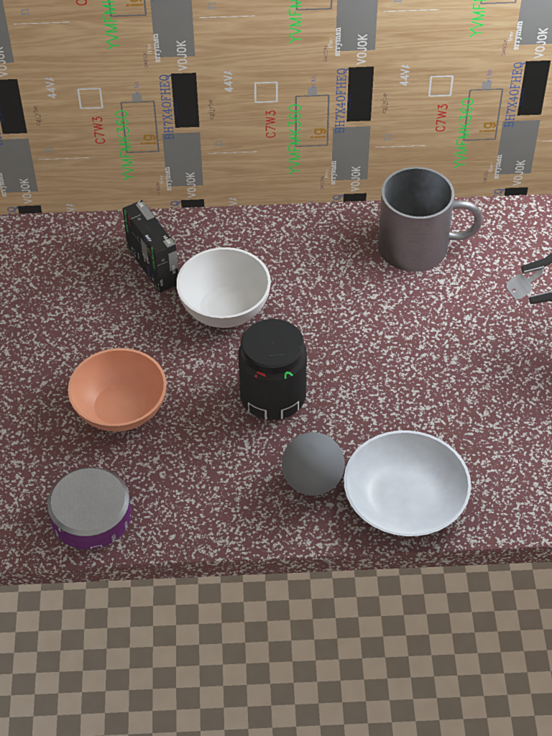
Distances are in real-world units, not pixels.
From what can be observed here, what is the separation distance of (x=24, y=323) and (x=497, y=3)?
2.399ft

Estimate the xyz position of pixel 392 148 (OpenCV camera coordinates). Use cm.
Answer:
(16.4, -31.0, 208.8)

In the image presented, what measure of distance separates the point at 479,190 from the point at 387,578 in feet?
2.386

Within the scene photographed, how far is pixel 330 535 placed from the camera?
1.548 m

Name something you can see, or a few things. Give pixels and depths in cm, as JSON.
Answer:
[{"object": "key", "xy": [522, 284], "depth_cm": 161.5}, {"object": "jar", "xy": [272, 369], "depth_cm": 156.7}]

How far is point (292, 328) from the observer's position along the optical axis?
1597mm

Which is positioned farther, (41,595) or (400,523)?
(41,595)

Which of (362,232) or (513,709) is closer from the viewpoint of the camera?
(362,232)

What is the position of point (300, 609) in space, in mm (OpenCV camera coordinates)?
(41, 406, 2491)

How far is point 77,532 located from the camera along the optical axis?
1.513 m

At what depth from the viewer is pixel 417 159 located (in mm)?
2106

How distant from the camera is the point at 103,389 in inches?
65.49

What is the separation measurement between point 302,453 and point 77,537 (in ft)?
0.811

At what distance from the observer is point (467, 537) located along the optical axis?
60.82 inches

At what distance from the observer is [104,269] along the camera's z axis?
178.1 centimetres

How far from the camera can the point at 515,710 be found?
2375 mm

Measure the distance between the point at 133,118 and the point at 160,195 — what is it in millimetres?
152
